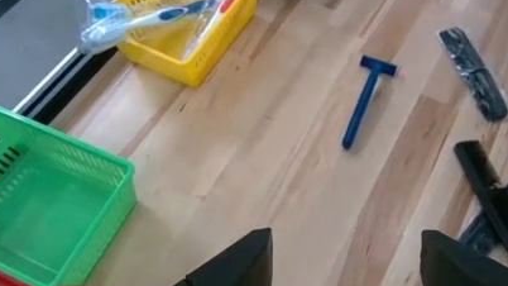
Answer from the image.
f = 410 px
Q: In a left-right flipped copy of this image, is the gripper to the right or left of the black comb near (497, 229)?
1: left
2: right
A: 2
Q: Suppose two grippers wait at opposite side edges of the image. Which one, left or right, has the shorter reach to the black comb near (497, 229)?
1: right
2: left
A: 1
